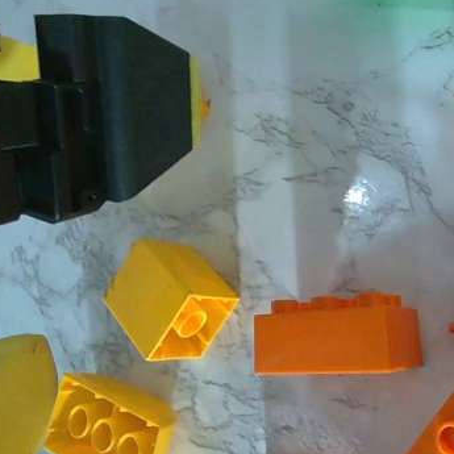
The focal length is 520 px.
Operator: Is the orange brick near x=337, y=336 too wide for gripper fingers that max out at 4.9 centimetres? Yes or no?
Robot: No
Operator: Which horizontal direction must the orange brick near x=337, y=336 itself travel to be centred in the picture?
Robot: Left
